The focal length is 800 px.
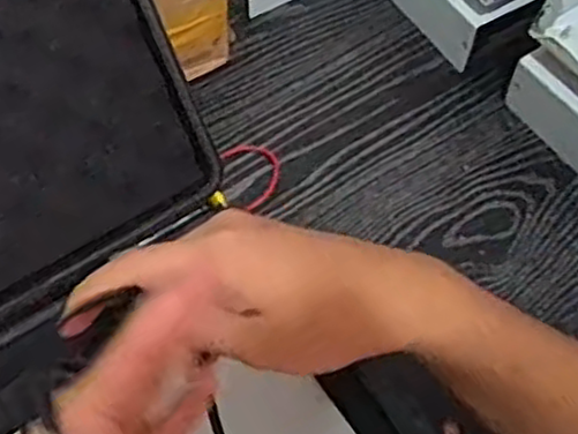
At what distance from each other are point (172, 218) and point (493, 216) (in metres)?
0.27

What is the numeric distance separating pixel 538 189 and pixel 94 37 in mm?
372

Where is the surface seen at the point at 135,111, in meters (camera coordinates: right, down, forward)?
(-0.097, -0.067, 0.497)

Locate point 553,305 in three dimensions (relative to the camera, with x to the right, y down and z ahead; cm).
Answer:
(19.2, 6.2, 61.4)

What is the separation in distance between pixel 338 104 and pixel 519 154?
0.502 ft

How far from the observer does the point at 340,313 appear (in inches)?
14.38

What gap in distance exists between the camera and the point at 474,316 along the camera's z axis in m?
0.38

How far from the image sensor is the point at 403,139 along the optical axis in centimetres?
67.3

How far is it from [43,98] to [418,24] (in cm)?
37.9

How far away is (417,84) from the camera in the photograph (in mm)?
692

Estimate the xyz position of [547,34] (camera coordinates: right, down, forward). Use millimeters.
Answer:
(197, -142, 622)

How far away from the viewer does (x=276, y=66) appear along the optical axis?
709 mm

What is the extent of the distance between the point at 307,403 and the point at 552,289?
0.23 metres

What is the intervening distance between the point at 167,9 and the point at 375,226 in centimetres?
23.4

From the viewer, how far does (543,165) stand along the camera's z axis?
2.185 feet

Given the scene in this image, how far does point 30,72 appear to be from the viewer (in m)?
0.46

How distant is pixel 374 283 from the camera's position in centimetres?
36.8

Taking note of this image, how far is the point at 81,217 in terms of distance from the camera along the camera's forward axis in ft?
1.63
